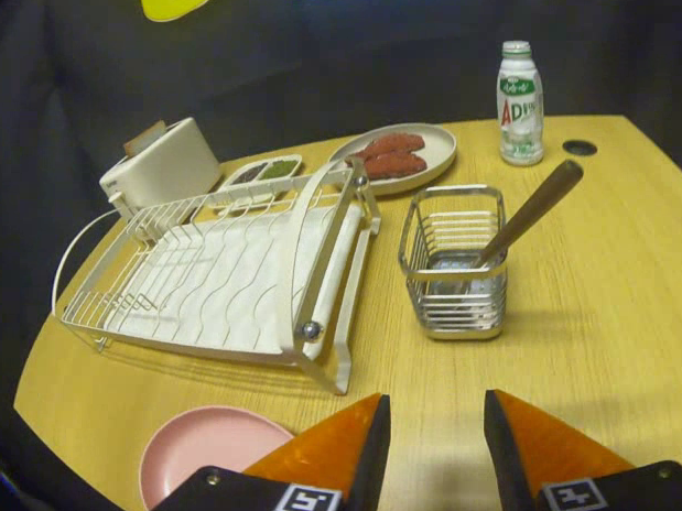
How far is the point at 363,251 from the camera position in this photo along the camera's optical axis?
373 mm

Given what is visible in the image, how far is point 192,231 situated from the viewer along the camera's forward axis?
55.9cm

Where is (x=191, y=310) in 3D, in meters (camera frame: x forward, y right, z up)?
(0.408, -0.186, -0.073)

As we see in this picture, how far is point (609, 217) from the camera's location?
310 millimetres

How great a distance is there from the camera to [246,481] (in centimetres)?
7.4

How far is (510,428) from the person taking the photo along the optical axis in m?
0.098

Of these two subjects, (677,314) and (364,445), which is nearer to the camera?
(364,445)

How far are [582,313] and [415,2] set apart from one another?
0.610 meters

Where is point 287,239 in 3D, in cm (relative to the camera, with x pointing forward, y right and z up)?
(25.3, -3.9, 1.3)

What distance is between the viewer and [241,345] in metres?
0.337

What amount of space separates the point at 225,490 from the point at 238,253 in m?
0.415

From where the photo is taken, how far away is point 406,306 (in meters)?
0.316

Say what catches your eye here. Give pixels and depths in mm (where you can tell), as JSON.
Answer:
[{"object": "white wire dish rack", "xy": [216, 276]}, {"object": "brown wooden handle", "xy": [530, 210], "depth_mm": 171}, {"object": "metal wire basket", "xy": [455, 276]}, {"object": "white bottle", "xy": [520, 106], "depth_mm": 373}, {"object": "wooden table", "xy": [635, 343], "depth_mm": 199}, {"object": "white toaster", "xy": [161, 166], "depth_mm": 550}]

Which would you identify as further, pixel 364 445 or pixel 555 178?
pixel 555 178

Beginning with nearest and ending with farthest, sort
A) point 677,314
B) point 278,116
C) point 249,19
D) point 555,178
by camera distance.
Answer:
point 555,178 < point 677,314 < point 249,19 < point 278,116

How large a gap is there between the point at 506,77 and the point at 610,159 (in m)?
0.212

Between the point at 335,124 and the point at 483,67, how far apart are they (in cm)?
32.0

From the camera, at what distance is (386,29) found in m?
0.522
